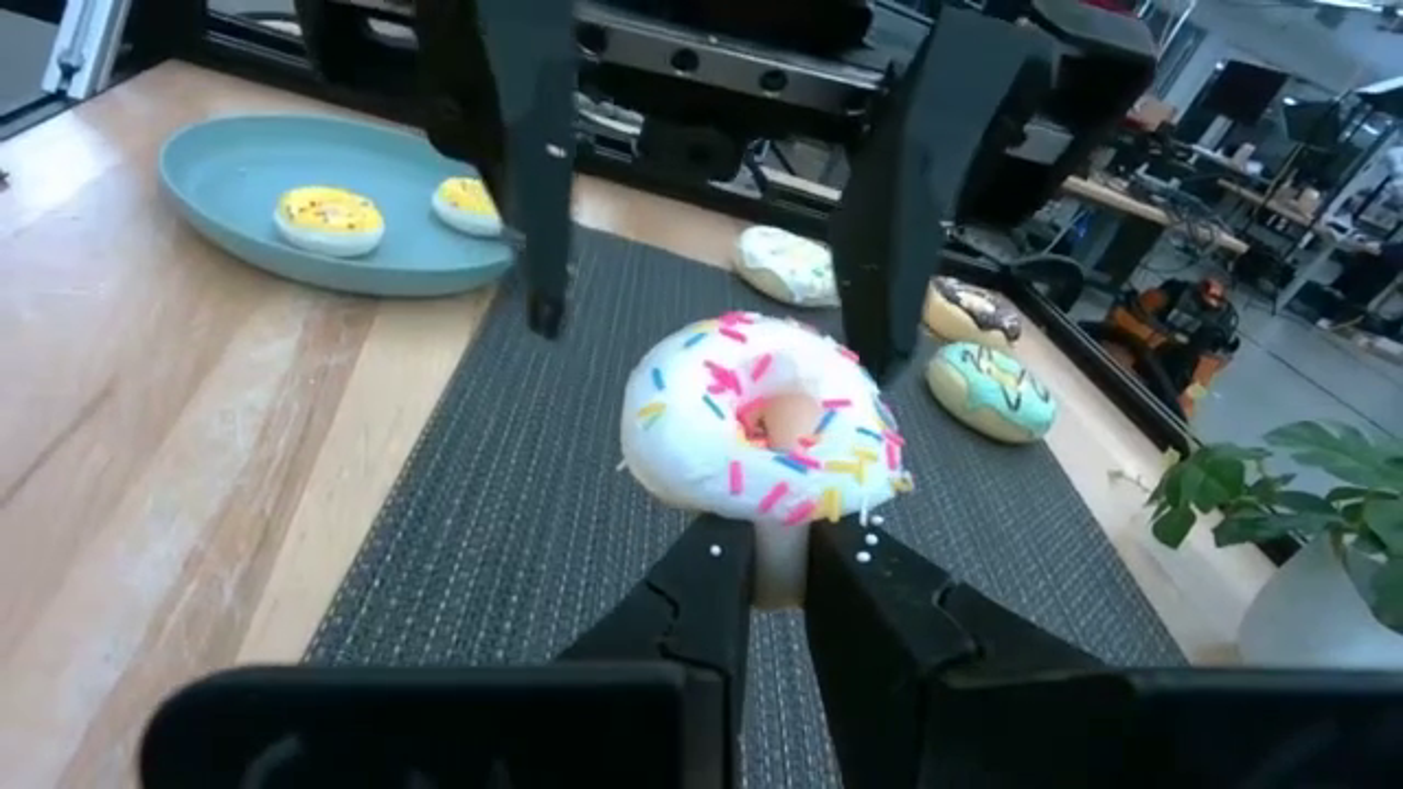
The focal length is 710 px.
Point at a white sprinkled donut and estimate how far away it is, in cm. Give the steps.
Pixel: (742, 360)
Edge pixels: (669, 338), (841, 517)
Span in pixels = sqrt((841 - 669)^2 + (517 - 338)^2) = 248 px
Physical span ≈ 3.7 cm
Depth = focal length * physical span / span in pixels = 710 * 3.7 / 248 = 10.6 cm
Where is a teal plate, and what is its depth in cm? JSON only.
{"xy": [235, 161], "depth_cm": 38.0}
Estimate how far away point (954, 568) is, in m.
0.33
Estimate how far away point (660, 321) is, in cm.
41.8
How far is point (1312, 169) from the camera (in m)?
3.46
